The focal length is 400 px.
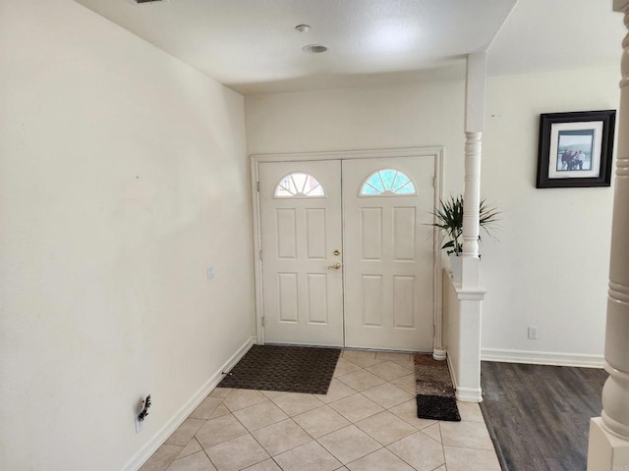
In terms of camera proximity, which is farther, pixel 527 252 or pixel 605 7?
pixel 527 252

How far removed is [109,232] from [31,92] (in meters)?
0.76

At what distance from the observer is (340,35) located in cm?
245

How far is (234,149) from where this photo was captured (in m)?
3.84

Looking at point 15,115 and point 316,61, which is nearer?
point 15,115

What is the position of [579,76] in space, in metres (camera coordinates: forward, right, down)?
(3.44, 2.27, -1.37)

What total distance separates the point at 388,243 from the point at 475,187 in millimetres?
1146

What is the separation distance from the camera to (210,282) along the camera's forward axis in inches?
131

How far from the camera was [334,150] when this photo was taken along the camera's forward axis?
3.93m

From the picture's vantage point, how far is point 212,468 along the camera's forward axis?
236cm

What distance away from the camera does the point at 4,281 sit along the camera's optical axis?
159 centimetres

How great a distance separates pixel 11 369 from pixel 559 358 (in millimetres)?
4074

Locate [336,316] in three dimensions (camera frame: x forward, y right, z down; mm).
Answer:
(4125, 227, 832)

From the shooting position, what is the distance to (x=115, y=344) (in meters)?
2.22

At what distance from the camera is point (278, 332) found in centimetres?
429

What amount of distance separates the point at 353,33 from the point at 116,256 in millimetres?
1899

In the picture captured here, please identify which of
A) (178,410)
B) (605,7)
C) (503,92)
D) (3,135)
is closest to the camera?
(3,135)

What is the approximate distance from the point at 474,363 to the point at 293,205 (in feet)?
7.16

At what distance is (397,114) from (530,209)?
1.48 metres

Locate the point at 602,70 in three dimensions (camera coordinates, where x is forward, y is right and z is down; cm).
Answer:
(339, 244, -140)

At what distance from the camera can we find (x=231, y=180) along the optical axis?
3777 mm

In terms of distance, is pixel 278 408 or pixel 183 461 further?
pixel 278 408

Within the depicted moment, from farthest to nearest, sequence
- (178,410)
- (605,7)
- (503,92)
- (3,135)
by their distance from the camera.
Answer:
(503,92)
(178,410)
(605,7)
(3,135)
